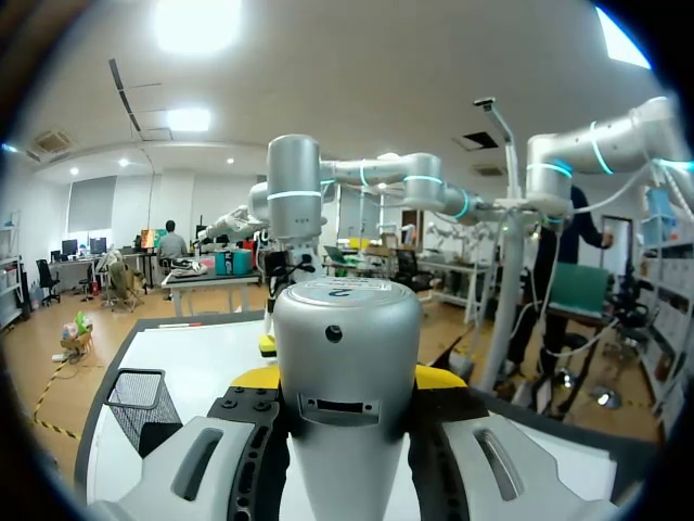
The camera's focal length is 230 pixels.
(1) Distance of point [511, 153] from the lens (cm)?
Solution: It's about 75.1 cm away.
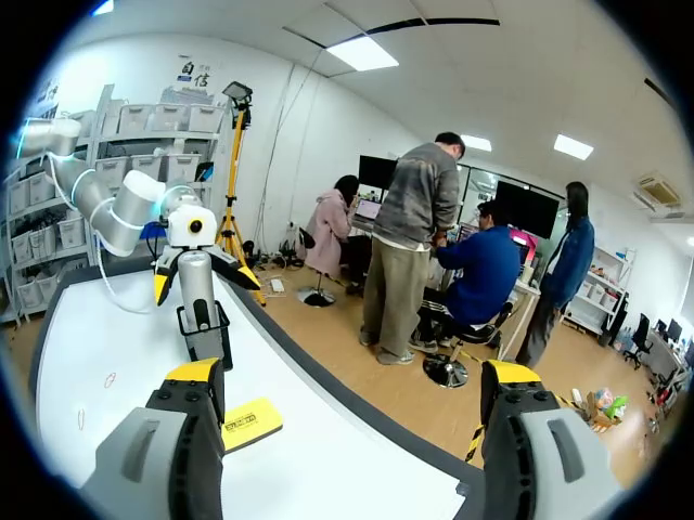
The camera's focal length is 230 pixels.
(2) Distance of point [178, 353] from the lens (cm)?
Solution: It's about 30.0 cm away.
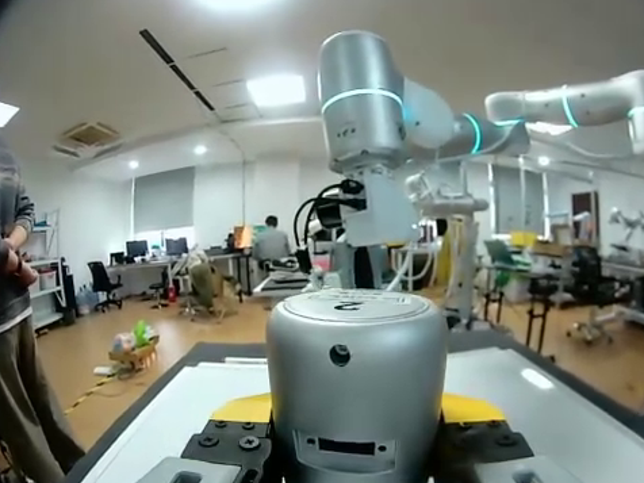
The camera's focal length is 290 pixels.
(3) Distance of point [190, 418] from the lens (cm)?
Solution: It's about 28.2 cm away.
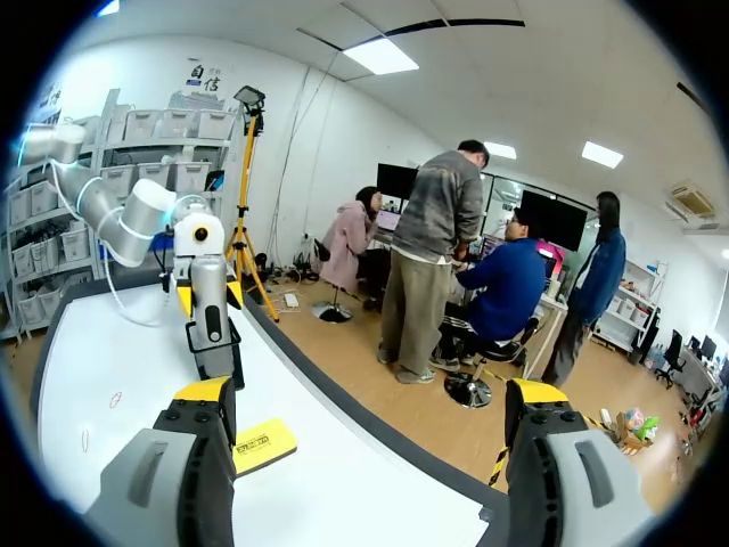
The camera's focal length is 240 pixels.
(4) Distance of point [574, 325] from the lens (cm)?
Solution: It's about 111.9 cm away.
